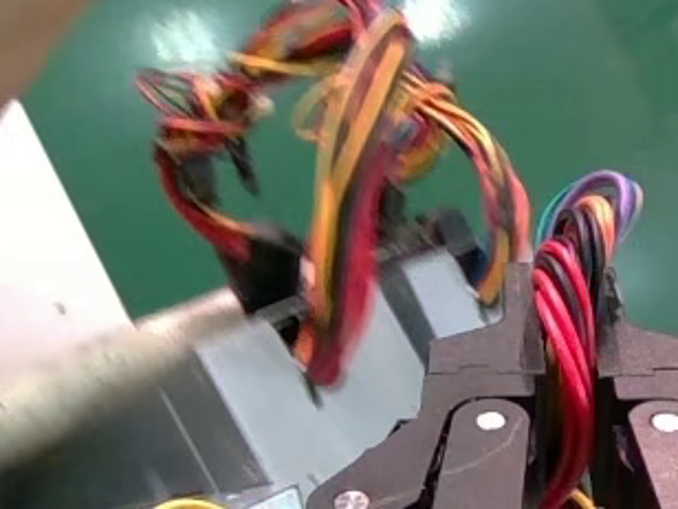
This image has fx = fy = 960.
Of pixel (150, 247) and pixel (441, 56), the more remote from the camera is pixel (441, 56).
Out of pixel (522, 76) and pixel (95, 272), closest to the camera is pixel (95, 272).
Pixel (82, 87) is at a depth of 5.6 ft.
